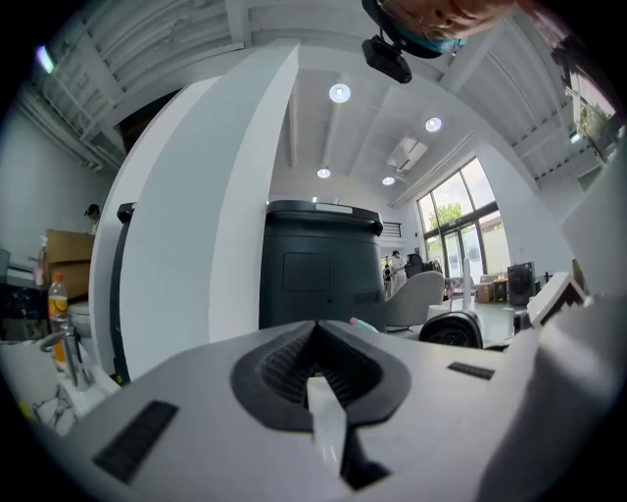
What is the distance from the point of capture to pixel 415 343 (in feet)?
0.205

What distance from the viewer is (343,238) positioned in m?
0.514

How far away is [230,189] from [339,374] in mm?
249

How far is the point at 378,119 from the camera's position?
3236 millimetres

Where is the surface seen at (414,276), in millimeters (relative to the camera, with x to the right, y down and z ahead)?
(477, 121, 612)

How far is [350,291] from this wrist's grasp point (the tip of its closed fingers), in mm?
395

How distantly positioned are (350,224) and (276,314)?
39.3 centimetres

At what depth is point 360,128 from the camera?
12.158ft

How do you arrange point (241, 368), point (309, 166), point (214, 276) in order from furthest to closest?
point (309, 166) > point (214, 276) > point (241, 368)

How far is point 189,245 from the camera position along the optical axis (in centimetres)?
16.0

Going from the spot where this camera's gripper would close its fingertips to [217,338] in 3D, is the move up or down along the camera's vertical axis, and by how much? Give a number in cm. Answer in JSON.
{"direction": "down", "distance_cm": 6.3}

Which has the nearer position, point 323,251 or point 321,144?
point 323,251

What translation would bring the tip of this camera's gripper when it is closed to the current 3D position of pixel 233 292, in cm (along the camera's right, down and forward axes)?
(-13.8, 1.6, 11.0)

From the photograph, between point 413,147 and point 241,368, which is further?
point 413,147

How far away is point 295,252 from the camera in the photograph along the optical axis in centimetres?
47.2

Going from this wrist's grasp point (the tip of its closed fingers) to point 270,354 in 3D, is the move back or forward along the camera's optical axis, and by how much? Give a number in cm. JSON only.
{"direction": "back", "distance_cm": 4.8}

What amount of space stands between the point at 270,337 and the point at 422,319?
80.6cm

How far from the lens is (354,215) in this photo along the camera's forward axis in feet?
1.551

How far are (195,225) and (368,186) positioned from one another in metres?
6.695

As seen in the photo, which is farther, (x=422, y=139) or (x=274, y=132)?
(x=422, y=139)

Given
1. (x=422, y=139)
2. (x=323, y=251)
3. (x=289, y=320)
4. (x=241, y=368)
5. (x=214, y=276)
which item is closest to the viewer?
(x=241, y=368)

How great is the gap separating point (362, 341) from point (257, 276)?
333 mm

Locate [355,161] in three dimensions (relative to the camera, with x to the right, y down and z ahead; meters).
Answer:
(1.567, -3.355, 4.966)

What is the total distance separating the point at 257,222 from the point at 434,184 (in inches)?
268.92

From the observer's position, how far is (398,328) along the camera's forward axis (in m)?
0.761

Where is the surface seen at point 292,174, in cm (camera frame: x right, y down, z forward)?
(-82.3, -299.7, 539.1)

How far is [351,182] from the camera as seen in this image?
5.694 m
